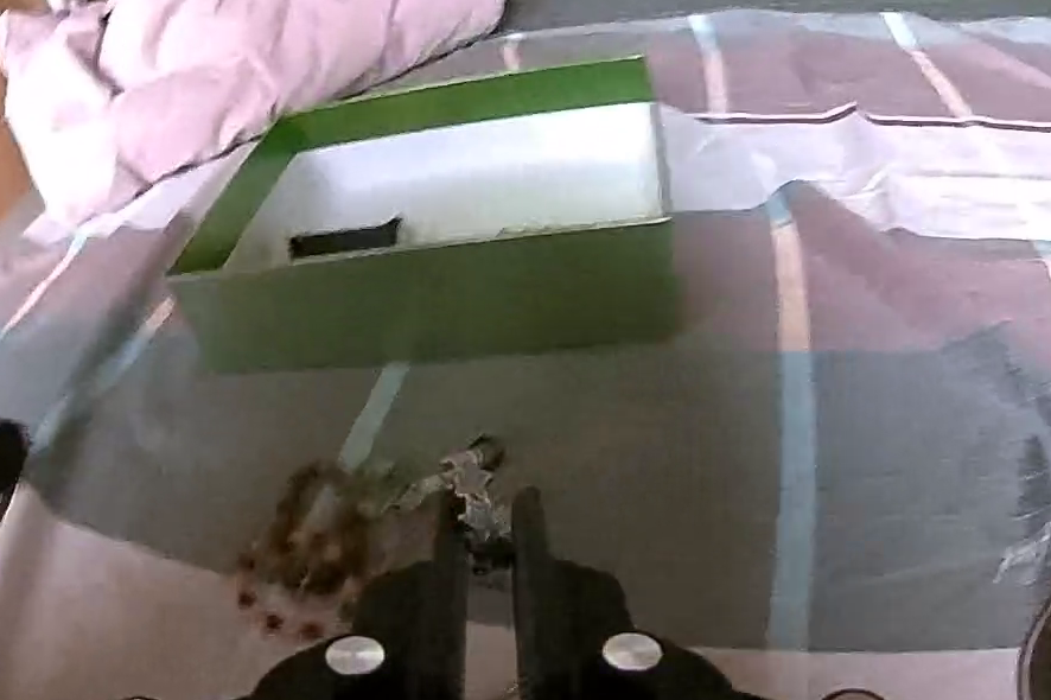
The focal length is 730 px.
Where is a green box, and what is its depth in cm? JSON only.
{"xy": [534, 183], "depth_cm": 49.5}
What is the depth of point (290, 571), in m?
0.303
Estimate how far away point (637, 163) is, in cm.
48.6
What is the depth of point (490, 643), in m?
0.272
